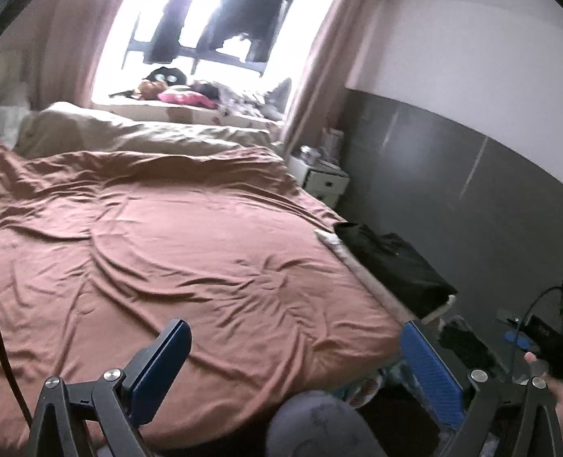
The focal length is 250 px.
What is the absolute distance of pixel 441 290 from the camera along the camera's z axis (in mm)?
532

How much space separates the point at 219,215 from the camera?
0.763 m

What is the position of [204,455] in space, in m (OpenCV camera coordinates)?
(-0.114, 0.311, 0.230)

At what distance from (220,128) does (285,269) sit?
0.995 metres

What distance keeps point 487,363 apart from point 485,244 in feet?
2.237

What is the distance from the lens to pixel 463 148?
3.820 feet

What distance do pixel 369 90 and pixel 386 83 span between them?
0.530 feet

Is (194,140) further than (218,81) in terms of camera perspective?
No

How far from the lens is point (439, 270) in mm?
1332

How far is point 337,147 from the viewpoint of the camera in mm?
1917

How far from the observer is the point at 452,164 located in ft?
4.056

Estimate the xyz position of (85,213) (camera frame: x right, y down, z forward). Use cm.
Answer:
(-57.6, -5.7, 57.3)

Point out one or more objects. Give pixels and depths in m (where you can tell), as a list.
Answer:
- window (214,34)
- folded black garment (394,264): 0.596 m
- brown bedspread (161,258): 0.510 m

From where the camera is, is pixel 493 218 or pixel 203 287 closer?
pixel 203 287

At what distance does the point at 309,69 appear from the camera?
5.222ft

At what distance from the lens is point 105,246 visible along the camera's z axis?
0.486 metres

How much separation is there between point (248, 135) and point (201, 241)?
2.821ft

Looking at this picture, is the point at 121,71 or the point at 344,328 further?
the point at 121,71
